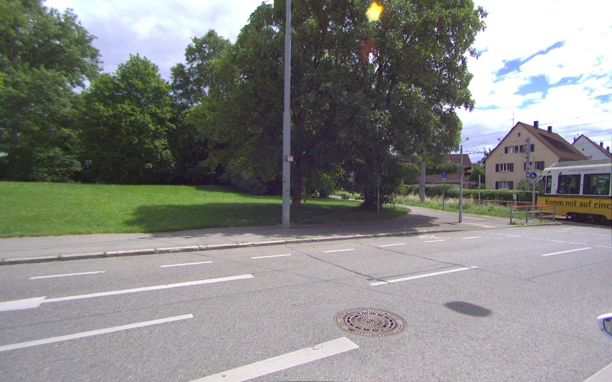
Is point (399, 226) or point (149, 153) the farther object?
point (149, 153)

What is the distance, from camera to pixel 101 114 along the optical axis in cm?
3227

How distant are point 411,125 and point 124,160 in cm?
3021

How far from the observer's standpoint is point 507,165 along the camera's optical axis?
2042 inches

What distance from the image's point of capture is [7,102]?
32873 millimetres

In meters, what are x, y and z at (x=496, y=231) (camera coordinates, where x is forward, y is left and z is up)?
(12.75, -7.63, -1.49)

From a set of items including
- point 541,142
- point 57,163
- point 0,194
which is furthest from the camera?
point 541,142

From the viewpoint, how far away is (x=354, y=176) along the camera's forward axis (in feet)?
51.8

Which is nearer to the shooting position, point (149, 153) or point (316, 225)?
point (316, 225)

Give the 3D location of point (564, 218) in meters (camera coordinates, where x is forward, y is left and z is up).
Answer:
(19.34, -15.76, -1.52)

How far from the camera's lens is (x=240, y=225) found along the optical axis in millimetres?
12105

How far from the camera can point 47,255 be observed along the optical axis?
6.74 metres

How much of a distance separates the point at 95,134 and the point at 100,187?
9.68m

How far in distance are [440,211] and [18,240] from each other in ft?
69.7

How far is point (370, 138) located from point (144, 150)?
91.2 ft

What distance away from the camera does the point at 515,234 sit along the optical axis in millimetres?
11983

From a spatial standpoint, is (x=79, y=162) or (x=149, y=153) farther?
(x=79, y=162)

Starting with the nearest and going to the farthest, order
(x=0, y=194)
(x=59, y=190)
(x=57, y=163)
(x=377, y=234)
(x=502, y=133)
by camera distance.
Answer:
(x=377, y=234) → (x=0, y=194) → (x=59, y=190) → (x=57, y=163) → (x=502, y=133)

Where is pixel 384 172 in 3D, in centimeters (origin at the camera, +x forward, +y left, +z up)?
(2107, -512, 138)

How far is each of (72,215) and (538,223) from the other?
70.7 ft

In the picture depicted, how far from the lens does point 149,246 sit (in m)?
7.80

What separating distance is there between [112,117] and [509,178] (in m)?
57.0

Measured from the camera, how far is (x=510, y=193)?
28299mm
